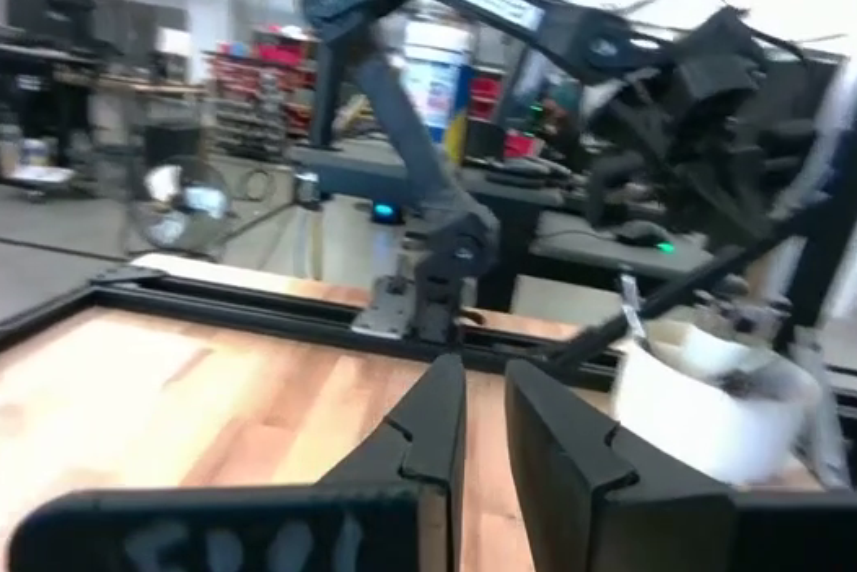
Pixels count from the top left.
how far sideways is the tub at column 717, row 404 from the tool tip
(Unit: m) right 0.193 metres
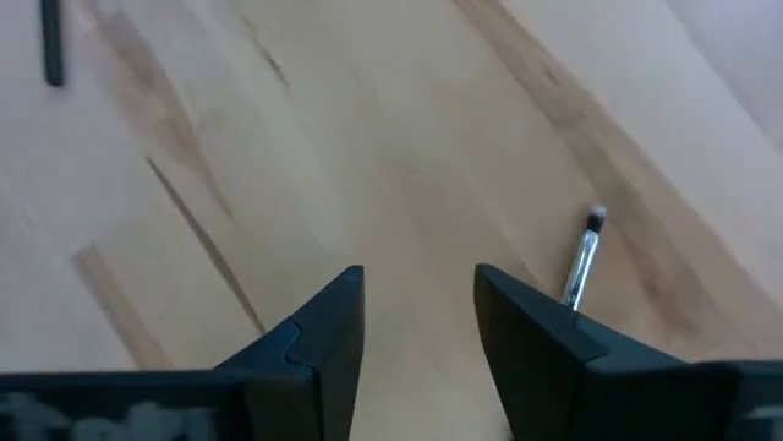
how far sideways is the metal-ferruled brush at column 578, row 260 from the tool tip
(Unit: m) right 0.053 metres
